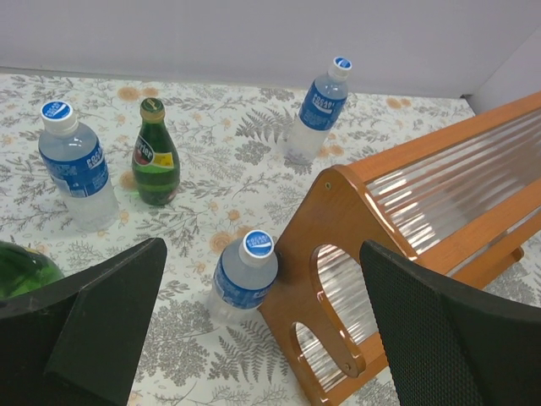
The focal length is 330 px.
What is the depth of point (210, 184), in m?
0.572
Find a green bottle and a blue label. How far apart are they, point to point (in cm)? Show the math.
Green bottle: at (155, 162), depth ≈ 43.8 cm
Blue label: at (319, 110), depth ≈ 52.9 cm
Gap in the image plane ≈ 25.2 cm
Depth gap = 52.9 - 43.8 = 9.1 cm
Total distance = √(gap in the image plane² + depth gap²) = √(25.2² + 9.1²) = 26.8 cm
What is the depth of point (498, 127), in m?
0.346
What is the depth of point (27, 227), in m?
0.463
